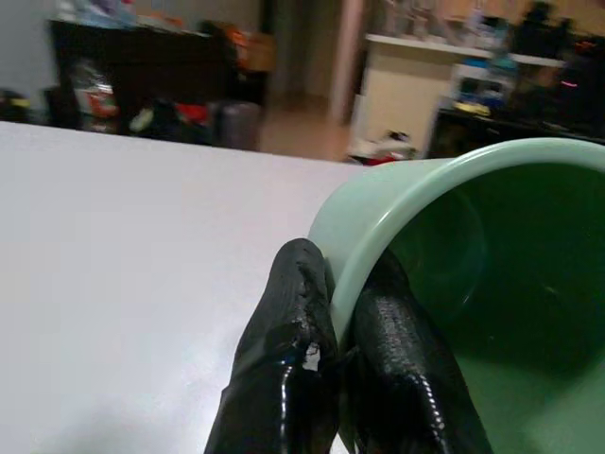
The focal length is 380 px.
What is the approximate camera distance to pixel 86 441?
9.11 inches

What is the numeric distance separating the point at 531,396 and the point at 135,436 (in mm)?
222

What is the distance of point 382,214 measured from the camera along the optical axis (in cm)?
6.8

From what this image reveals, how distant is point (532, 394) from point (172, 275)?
32.0 cm

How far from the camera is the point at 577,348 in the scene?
115 mm

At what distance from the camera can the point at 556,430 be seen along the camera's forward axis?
4.30 inches

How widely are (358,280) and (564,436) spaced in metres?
0.089

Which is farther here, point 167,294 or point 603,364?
point 167,294

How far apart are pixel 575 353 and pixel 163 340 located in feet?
0.892

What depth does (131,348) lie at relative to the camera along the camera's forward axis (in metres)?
0.292

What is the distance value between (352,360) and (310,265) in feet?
0.063

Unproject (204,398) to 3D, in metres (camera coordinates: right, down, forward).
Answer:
(-0.065, 0.119, 0.263)

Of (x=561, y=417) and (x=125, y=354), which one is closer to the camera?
(x=561, y=417)

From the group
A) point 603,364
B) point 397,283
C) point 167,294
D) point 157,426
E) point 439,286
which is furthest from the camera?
point 167,294

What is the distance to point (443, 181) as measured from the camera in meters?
0.067

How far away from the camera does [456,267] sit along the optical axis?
14.9 cm

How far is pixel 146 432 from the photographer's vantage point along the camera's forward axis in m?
0.239

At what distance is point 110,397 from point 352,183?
24.0 centimetres

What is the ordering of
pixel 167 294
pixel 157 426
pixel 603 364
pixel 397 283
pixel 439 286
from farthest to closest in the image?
pixel 167 294
pixel 157 426
pixel 439 286
pixel 603 364
pixel 397 283

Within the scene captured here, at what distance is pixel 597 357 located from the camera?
0.359ft

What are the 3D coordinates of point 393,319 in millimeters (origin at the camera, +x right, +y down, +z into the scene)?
(15, 15, 62)

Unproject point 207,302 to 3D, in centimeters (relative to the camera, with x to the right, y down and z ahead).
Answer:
(-8.3, 7.0, 34.6)

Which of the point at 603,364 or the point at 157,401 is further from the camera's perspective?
the point at 157,401
